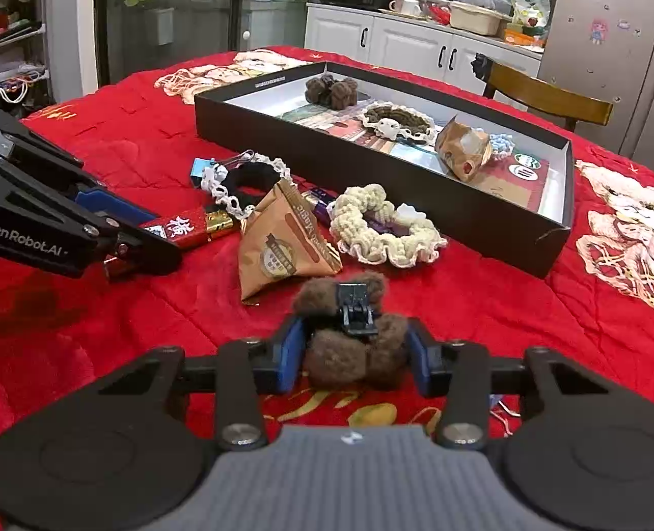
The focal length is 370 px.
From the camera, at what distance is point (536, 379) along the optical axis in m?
0.07

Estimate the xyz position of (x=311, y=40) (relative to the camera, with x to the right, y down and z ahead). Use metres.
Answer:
(-0.106, -1.301, 1.932)

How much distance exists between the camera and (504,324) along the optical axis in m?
0.18

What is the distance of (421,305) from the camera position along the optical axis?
0.628 ft

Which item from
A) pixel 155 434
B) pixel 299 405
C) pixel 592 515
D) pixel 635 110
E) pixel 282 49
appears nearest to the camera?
pixel 592 515

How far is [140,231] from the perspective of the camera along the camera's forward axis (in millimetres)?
168

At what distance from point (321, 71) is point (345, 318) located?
1.350 feet

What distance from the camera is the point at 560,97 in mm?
871

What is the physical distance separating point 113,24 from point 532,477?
1790mm

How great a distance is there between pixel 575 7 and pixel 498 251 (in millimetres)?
1299

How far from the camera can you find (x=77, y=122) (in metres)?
0.35

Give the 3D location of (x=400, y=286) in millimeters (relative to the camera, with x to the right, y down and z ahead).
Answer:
(39, 12, 201)

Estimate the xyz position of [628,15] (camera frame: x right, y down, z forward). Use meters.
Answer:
(1.003, -0.820, 0.748)

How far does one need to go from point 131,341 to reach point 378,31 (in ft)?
6.54

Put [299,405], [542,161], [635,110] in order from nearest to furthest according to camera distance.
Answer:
1. [299,405]
2. [542,161]
3. [635,110]

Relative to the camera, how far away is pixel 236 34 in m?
1.69

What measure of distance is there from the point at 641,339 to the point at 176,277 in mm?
279

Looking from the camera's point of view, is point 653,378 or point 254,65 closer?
point 653,378

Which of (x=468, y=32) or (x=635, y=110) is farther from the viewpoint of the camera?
(x=468, y=32)

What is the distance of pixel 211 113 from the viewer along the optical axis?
0.30 meters

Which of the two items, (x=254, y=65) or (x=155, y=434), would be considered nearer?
(x=155, y=434)

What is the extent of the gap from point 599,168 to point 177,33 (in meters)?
1.83

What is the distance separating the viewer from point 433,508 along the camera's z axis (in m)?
0.04
